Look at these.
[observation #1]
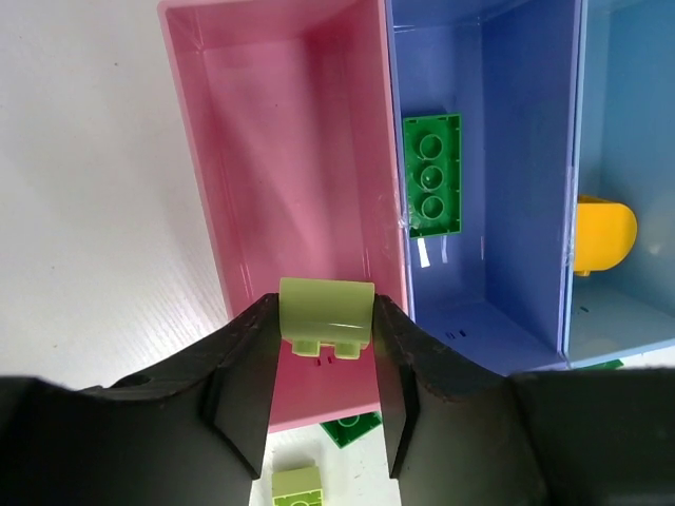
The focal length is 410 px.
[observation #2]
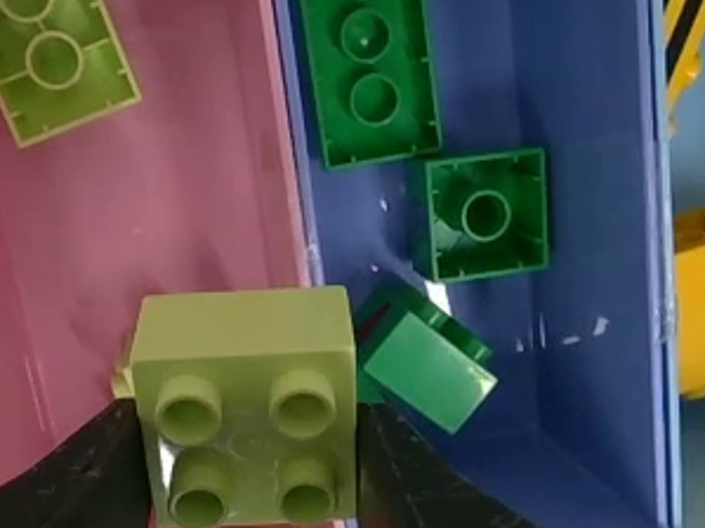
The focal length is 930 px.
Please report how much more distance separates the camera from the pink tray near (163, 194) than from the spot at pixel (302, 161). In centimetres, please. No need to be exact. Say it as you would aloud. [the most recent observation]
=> Six centimetres
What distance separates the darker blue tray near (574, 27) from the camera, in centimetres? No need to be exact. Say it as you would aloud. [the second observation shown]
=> Twenty-two centimetres
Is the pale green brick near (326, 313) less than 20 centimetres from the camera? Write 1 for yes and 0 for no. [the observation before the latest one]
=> 1
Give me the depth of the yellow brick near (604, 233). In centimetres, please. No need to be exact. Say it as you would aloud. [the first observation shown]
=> Twenty-two centimetres
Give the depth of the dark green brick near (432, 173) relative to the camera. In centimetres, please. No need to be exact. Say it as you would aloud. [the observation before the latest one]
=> Twenty-two centimetres
